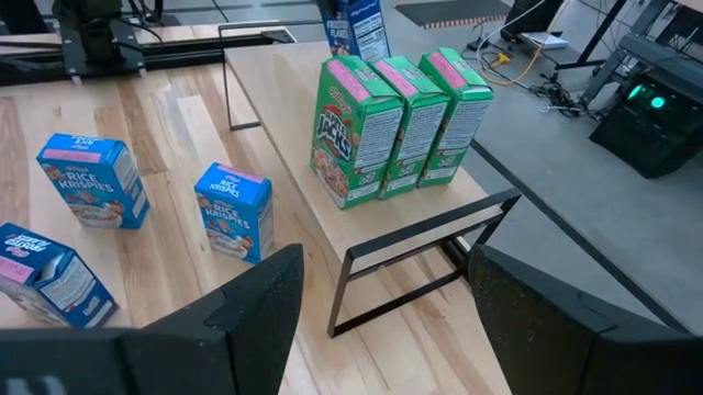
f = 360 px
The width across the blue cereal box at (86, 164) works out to 0.098 meters.
